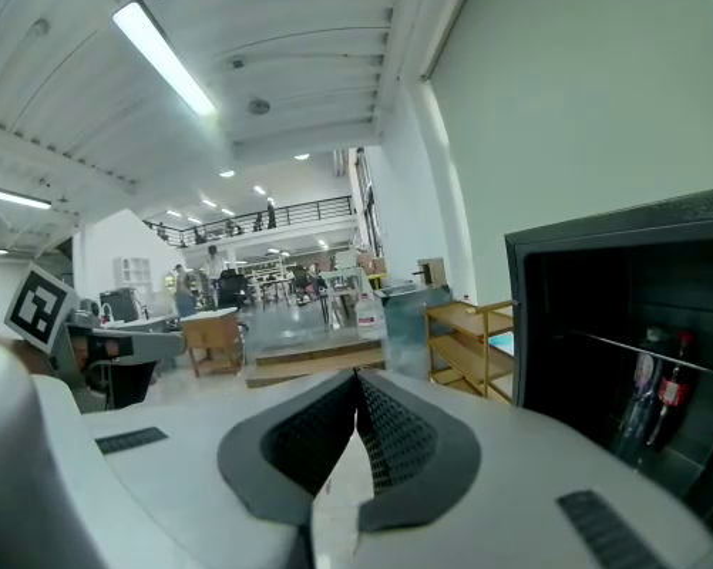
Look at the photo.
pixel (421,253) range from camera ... 2.018 meters
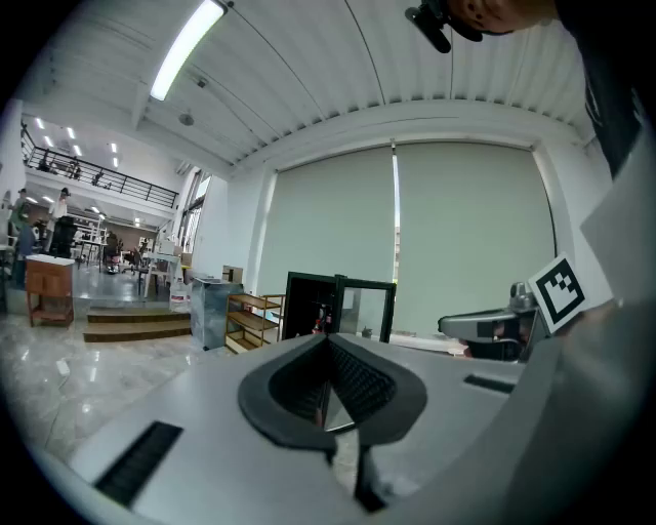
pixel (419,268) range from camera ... 1.240 meters
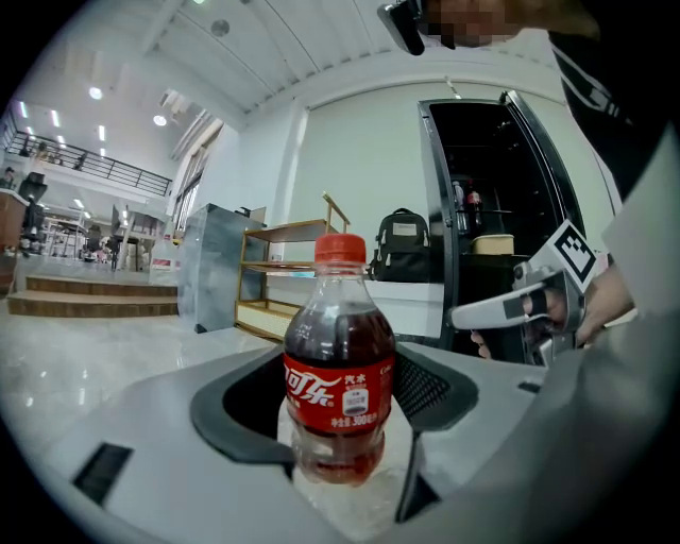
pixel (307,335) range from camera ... 0.066 meters
